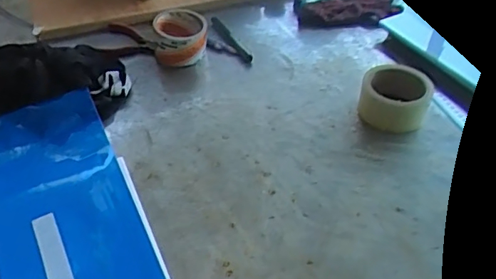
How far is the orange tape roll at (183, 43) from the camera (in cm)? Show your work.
Endpoints: (180, 8), (180, 67)
Actual size ≈ 9.5 cm
Apparent size = 67 − 8 = 59 px
Focal length ≈ 510 px
Depth = focal length × actual size ÷ apparent size = 510 × 9.5 ÷ 59 = 82.1 cm
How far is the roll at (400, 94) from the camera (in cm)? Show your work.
Endpoints: (359, 98), (432, 98)
Actual size ≈ 10.2 cm
Apparent size = 432 − 359 = 73 px
Depth = focal length × actual size ÷ apparent size = 510 × 10.2 ÷ 73 = 71.3 cm
